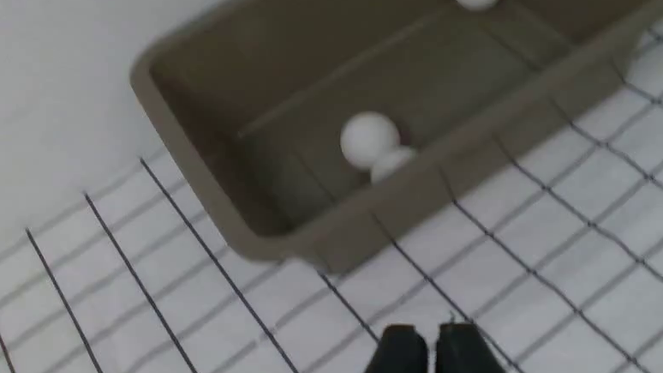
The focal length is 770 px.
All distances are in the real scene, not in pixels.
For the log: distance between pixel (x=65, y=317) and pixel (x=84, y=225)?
roughly 7.8 cm
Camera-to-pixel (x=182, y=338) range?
roughly 51.8 cm
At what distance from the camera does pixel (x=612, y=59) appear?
roughly 47.1 cm
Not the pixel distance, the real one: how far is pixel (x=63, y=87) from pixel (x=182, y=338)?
roughly 18.3 cm
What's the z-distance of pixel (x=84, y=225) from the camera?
roughly 61.0 cm
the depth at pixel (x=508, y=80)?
roughly 56.3 cm
